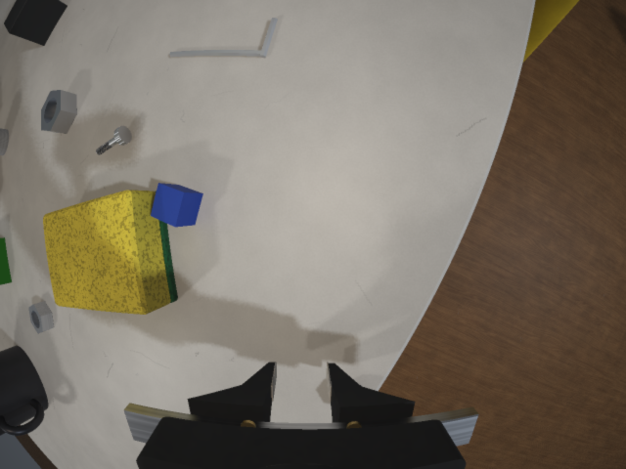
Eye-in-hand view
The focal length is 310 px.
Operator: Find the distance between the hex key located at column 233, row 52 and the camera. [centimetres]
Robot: 14.1 centimetres
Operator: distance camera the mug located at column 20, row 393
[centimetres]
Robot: 19.4 centimetres
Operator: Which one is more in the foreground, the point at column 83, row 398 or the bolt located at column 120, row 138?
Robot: the bolt located at column 120, row 138
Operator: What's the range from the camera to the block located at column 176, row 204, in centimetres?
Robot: 13.9 centimetres
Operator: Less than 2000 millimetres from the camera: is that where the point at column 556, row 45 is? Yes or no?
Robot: yes
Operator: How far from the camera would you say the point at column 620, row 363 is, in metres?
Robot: 0.766 metres
